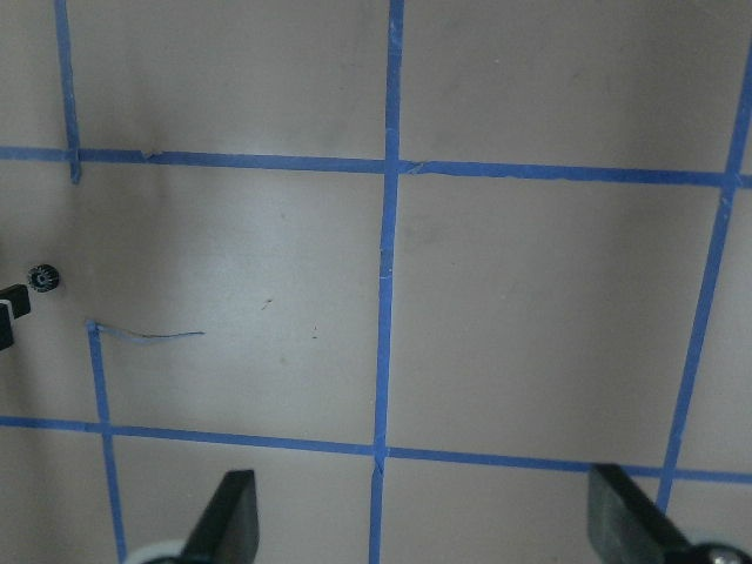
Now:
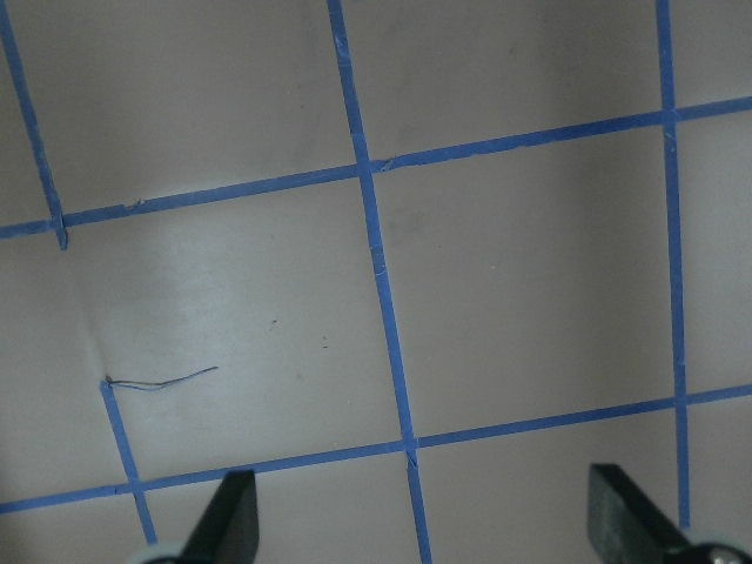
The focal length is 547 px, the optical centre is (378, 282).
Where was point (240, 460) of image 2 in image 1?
[210, 427]
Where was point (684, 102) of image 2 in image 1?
[748, 170]
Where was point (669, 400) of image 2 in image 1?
[656, 469]
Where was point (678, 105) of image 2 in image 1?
[743, 170]
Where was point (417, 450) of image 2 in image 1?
[386, 459]
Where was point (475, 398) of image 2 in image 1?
[455, 423]
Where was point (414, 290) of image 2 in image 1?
[416, 302]
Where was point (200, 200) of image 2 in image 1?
[218, 163]
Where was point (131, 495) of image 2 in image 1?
[99, 435]
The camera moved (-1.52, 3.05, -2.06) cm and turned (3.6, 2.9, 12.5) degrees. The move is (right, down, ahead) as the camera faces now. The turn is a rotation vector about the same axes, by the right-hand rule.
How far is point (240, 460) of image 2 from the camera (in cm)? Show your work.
In image 1: (210, 427)
Lens distortion: small
Corrected for the turn = (210, 427) rotated by (-3.6, -2.9, -12.5) degrees = (216, 504)
Parallax in y = 504 - 460 = 44 px
Pixels from centre = 504 - 282 = 222 px
Depth = (focal length * move down - pixels from centre * move ahead) / parallax = (547 * 3.05 - 222 * (-2.06)) / 44 = (1668.35 - (-457.32)) / 44 = 2125.67 / 44 = 48.3 cm
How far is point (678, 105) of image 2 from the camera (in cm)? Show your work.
In image 1: (743, 170)
Lens distortion: small
Corrected for the turn = (743, 170) rotated by (-3.6, -2.9, -12.5) degrees = (672, 138)
Parallax in y = 138 - 105 = 33 px
Pixels from centre = 138 - 282 = -144 px
Depth = (focal length * move down - pixels from centre * move ahead) / parallax = (547 * 3.05 - (-144) * (-2.06)) / 33 = (1668.35 - 296.64) / 33 = 1371.71 / 33 = 41.6 cm
